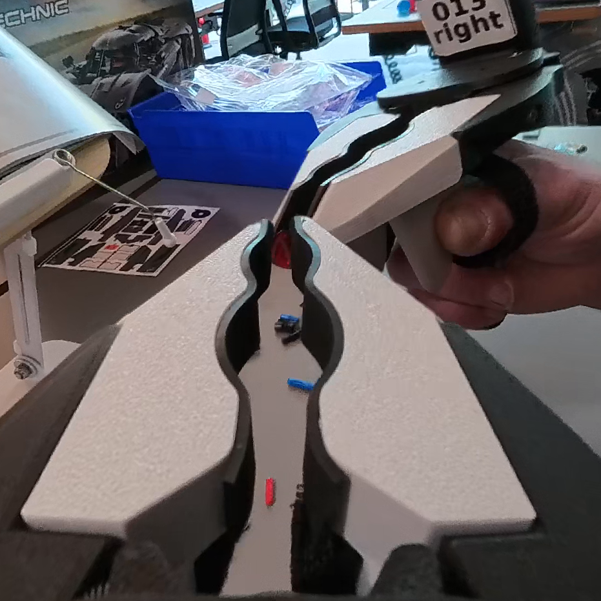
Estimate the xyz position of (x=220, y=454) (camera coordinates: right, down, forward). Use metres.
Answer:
(-0.011, 0.021, 0.072)

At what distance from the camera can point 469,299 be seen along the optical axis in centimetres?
23.4

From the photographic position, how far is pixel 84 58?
0.63m

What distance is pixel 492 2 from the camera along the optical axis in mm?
222

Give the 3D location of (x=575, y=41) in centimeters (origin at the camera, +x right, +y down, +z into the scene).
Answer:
(94.1, -90.4, 179.6)

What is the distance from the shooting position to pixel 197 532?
72mm

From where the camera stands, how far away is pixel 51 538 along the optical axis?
6.2 centimetres

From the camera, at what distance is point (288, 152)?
600 mm

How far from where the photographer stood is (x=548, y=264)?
254 millimetres

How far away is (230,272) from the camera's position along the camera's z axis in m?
0.11

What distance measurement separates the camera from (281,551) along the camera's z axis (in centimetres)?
27.8
